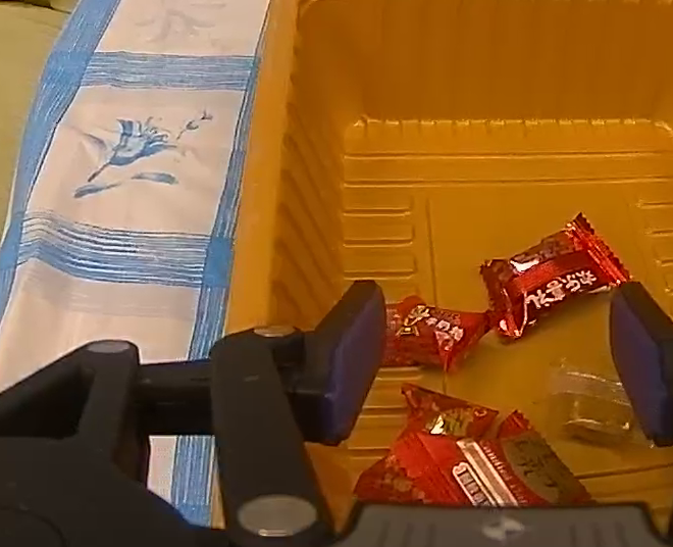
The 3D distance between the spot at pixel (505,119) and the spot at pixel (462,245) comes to 0.075 m.
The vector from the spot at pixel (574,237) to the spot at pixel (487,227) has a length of 0.041 m.
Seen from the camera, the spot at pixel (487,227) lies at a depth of 0.311 m.
